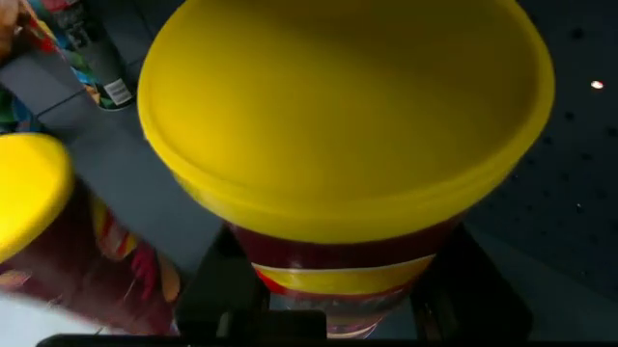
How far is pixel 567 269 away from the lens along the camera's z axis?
30.2 cm

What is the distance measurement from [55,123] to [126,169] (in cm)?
16.3

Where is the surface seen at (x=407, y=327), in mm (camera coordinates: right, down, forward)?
(91, 137, 285)

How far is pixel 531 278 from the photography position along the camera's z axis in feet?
1.015

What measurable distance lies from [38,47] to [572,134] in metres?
0.804

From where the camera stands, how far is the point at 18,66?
0.565 metres

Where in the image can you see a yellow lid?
(348, 106)

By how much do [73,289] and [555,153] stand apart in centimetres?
31.7

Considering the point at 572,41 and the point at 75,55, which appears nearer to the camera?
the point at 572,41

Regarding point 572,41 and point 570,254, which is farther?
point 570,254

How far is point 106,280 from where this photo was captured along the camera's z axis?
0.160 m

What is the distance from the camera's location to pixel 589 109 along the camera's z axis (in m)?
0.206

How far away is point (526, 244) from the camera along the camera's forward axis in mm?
314

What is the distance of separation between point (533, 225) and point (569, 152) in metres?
0.091

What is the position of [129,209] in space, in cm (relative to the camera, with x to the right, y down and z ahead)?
(-20.6, 4.0, 37.1)

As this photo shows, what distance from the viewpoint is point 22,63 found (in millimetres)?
571

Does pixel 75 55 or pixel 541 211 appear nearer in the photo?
pixel 541 211

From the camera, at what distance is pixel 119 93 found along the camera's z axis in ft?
1.440
